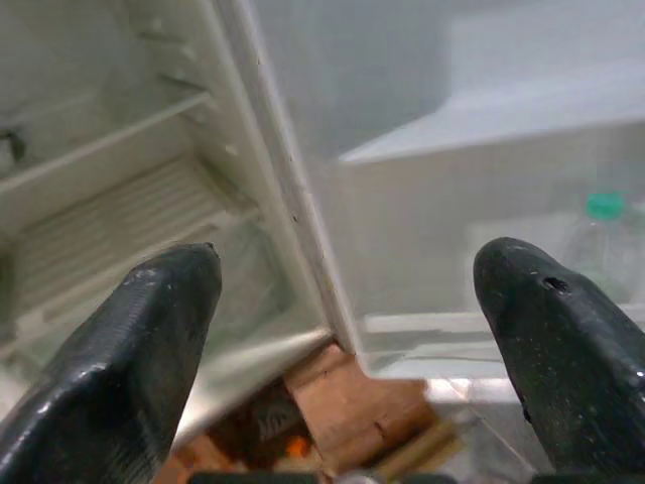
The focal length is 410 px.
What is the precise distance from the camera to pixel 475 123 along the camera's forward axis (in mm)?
339

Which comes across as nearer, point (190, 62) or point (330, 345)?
point (190, 62)

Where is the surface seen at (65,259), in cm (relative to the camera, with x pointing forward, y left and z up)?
(59.4, 38.4, -2.7)

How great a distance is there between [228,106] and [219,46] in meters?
0.086

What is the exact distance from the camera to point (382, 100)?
0.350 m

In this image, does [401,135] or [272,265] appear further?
[272,265]

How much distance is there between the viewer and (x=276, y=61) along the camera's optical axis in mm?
279

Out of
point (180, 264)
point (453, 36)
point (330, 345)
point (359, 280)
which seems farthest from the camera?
point (330, 345)

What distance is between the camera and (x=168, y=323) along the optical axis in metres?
0.070

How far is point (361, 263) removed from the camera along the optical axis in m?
0.415

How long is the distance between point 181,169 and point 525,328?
726 millimetres

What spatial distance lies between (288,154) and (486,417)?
71.9 cm

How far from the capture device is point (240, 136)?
49.8 centimetres

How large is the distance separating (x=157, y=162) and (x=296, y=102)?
1.778 feet

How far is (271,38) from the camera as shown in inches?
10.74

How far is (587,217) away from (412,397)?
1.352ft

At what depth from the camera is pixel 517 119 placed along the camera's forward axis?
329 millimetres

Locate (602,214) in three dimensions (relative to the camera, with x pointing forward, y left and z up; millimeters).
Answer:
(367, -250, 24)

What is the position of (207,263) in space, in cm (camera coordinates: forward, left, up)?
(9.1, 2.7, -0.5)

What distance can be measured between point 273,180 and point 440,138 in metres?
0.216

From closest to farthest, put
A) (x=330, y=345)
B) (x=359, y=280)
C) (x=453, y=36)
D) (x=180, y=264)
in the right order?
(x=180, y=264) → (x=453, y=36) → (x=359, y=280) → (x=330, y=345)

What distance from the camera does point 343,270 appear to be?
410 millimetres

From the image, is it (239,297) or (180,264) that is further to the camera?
(239,297)
